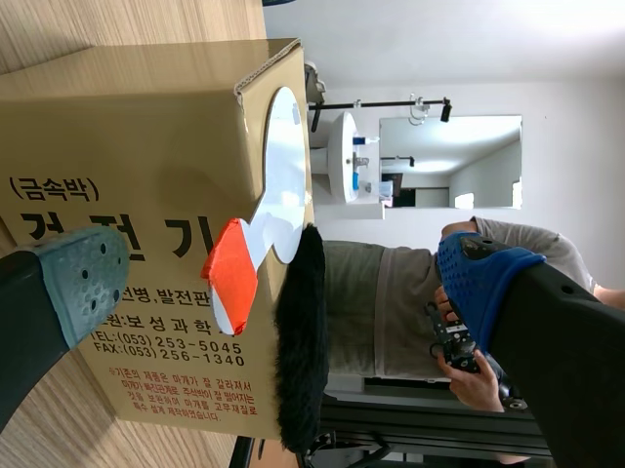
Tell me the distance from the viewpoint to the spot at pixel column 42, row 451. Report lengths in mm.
The camera is 163 millimetres from the spot at pixel column 42, row 451.

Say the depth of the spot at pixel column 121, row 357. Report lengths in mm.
I'd estimate 172 millimetres.

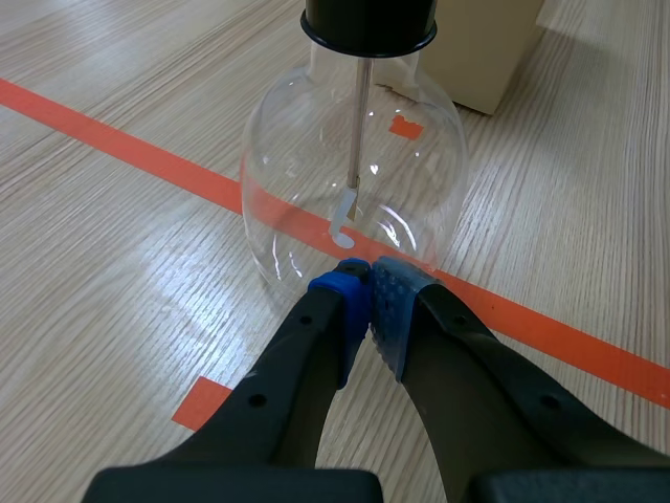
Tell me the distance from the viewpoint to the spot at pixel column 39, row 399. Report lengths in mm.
The camera is 162 millimetres from the spot at pixel column 39, row 399.

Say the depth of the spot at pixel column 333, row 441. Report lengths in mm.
I'd estimate 159 millimetres.

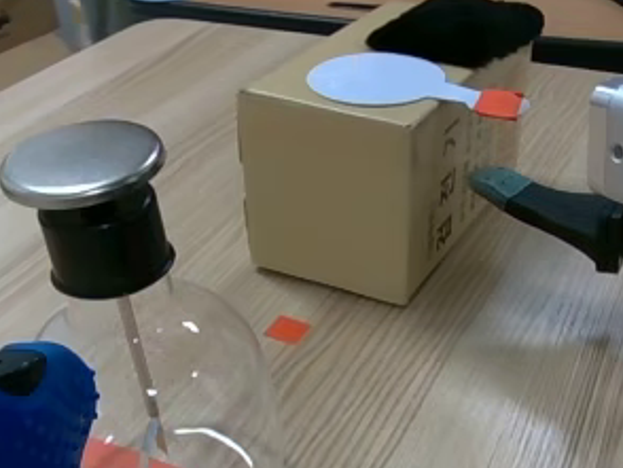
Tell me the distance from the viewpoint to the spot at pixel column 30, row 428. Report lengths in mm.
The camera is 98 millimetres from the spot at pixel column 30, row 428.

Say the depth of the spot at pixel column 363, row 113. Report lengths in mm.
I'd estimate 400 millimetres.

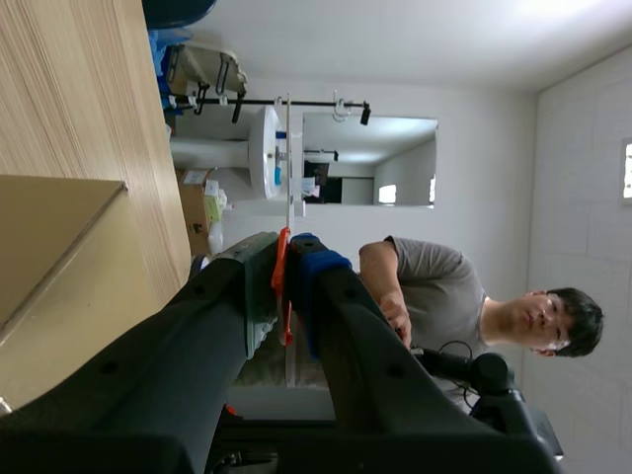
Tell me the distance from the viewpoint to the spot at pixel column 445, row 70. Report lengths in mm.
The camera is 2108 millimetres from the spot at pixel column 445, row 70.

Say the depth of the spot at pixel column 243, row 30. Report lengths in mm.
I'd estimate 1751 millimetres.

